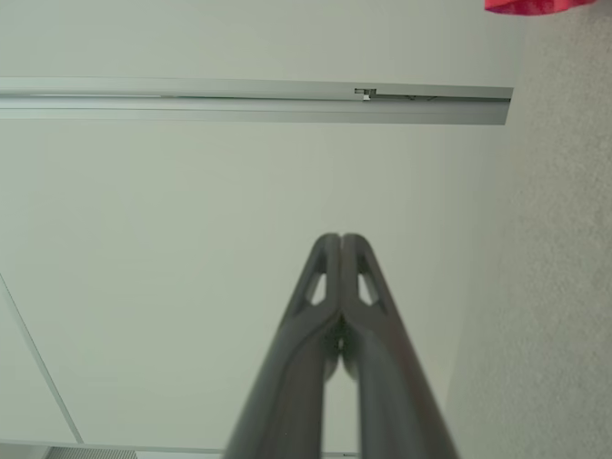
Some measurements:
- How far into the scene is point (x=456, y=144), counting from the camera?
1) 38 cm
2) 151 cm
3) 19 cm
4) 76 cm
- 4
- Tell me: point (x=56, y=164) or point (x=192, y=324), which is nearer the camera?
1) point (x=192, y=324)
2) point (x=56, y=164)
- 2
- farther from camera: point (x=499, y=213) or point (x=227, y=50)?
1) point (x=227, y=50)
2) point (x=499, y=213)
- 1
- Estimate depth: point (x=176, y=333).
1) 66 cm
2) 284 cm
3) 107 cm
4) 174 cm
- 3
- Could you estimate how far point (x=168, y=99) is from the camera?
1) 119 cm
2) 78 cm
- 2
